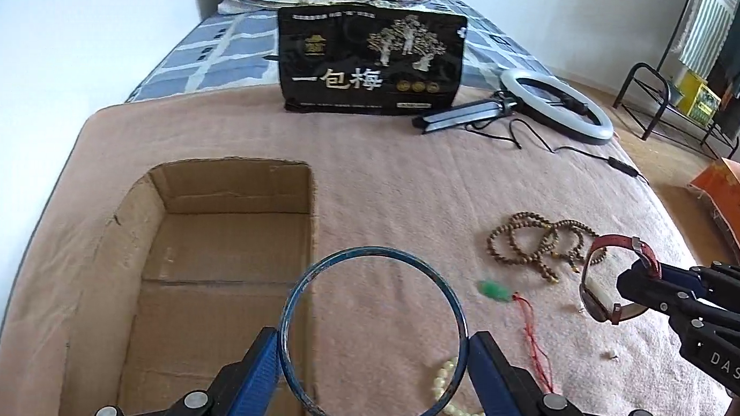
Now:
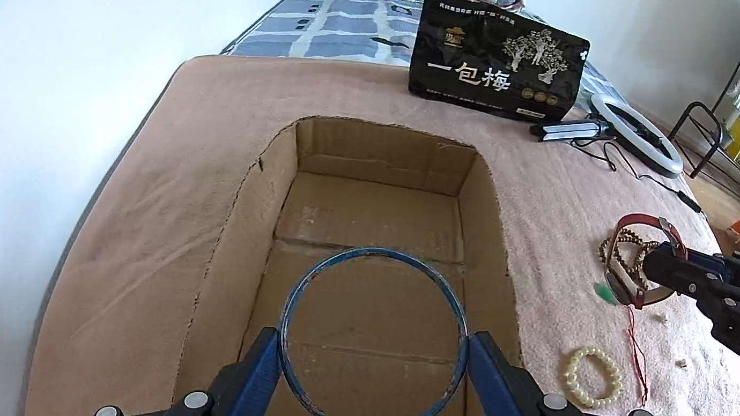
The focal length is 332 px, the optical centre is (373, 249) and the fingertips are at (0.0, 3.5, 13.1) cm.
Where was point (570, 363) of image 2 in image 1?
[437, 377]
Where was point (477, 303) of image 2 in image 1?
[305, 325]
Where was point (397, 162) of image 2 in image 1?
[242, 191]
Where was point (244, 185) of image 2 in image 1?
[102, 241]
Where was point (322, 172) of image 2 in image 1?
[185, 212]
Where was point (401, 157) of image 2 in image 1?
[245, 185]
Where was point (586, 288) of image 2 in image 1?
[465, 288]
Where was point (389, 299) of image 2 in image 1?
[232, 326]
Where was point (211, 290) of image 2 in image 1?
[80, 336]
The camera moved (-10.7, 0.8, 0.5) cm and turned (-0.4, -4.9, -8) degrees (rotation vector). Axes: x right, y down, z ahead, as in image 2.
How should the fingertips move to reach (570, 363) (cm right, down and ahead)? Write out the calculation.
In image 1: (437, 377)
Lens distortion: too large to triangulate
Estimated depth: about 22.5 cm
Right of the camera: about 16.2 cm
Down from the camera: about 9.4 cm
From the fingertips = (right, down, depth) - fingertips = (16.2, 9.4, 22.5) - (0.0, 3.5, 13.1) = (16.2, 5.9, 9.4) cm
Is that point where the fingertips would close? no
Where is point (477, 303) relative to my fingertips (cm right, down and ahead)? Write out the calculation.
In image 1: (305, 325)
Lens distortion: small
Corrected for the turn = (305, 325) rotated by (0.4, 4.9, 8) degrees = (325, 313)
Parallax in x = 325 - 477 = -152 px
Pixels from centre = 325 - 373 = -48 px
Depth = (focal length * move right - pixels from centre * move ahead) / parallax = (332 * (-10.7) - (-48) * 0.5) / (-152) = (-3552.4 - (-24)) / (-152) = -3528.4 / (-152) = 23.2 cm
Right of the camera: about 7.6 cm
Down from the camera: about 3.9 cm
From the fingertips = (right, down, depth) - fingertips = (7.6, 3.9, 23.2) - (0.0, 3.5, 13.1) = (7.6, 0.4, 10.1) cm
Is that point where the fingertips would close? no
